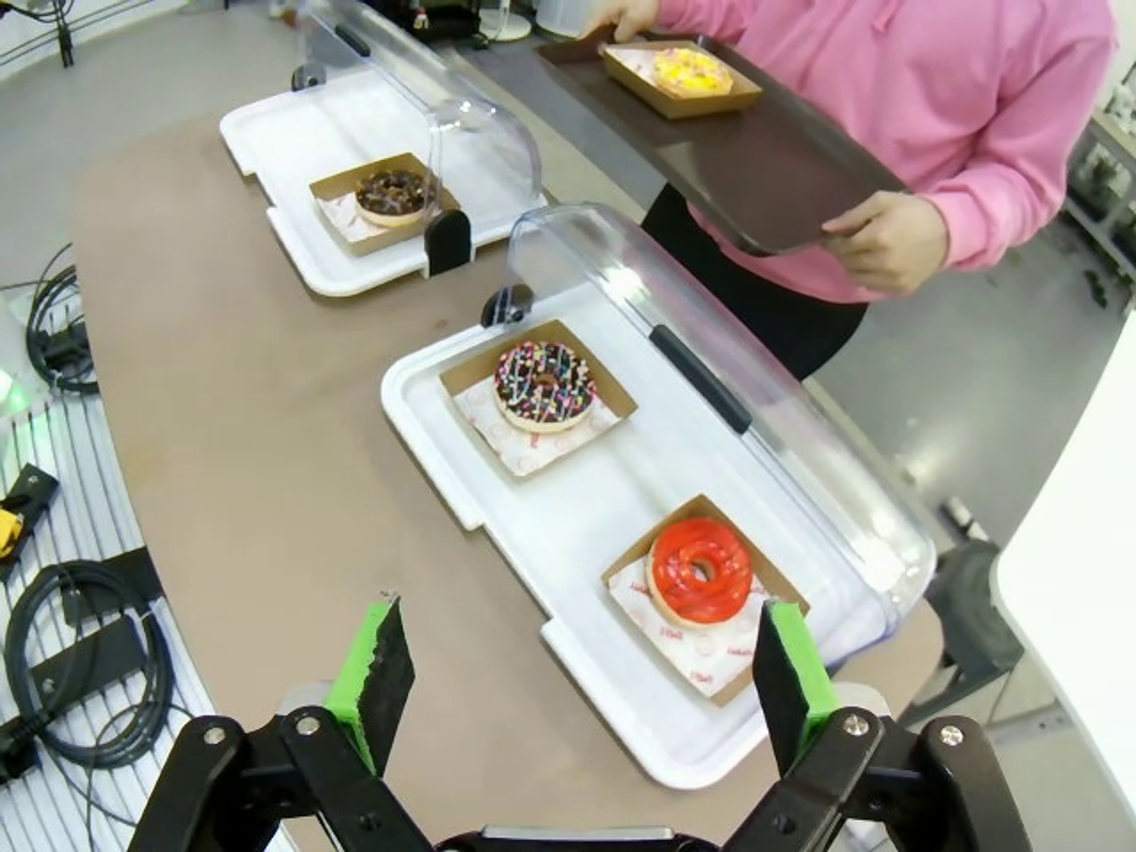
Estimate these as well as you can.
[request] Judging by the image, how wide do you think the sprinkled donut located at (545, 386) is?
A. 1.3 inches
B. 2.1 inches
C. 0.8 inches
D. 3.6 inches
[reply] D. 3.6 inches
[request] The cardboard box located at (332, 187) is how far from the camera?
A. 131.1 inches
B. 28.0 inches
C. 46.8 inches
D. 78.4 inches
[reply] B. 28.0 inches
